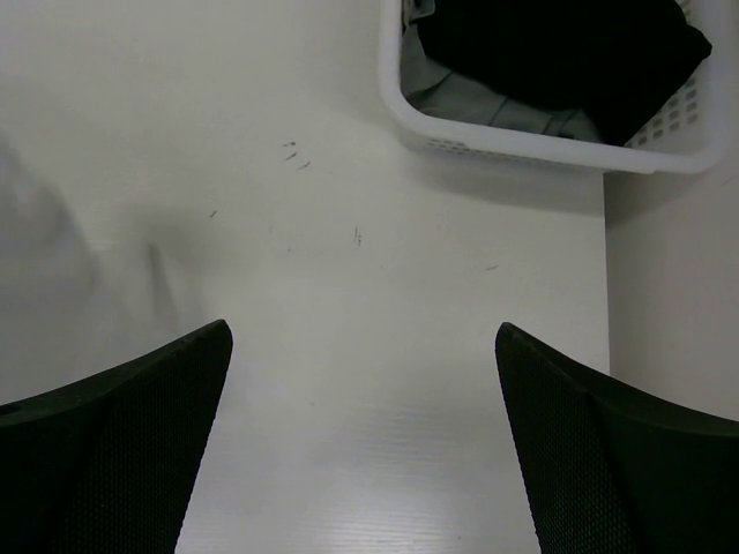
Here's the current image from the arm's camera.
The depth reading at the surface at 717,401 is 34 cm.
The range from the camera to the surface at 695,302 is 36 cm.
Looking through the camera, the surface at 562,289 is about 41 cm away.
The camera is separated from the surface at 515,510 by 37 cm.
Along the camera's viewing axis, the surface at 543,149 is 31 cm out.
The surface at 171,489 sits 11 cm from the camera.
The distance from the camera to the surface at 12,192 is 34 cm.
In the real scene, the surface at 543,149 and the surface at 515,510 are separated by 28 cm, point to point.
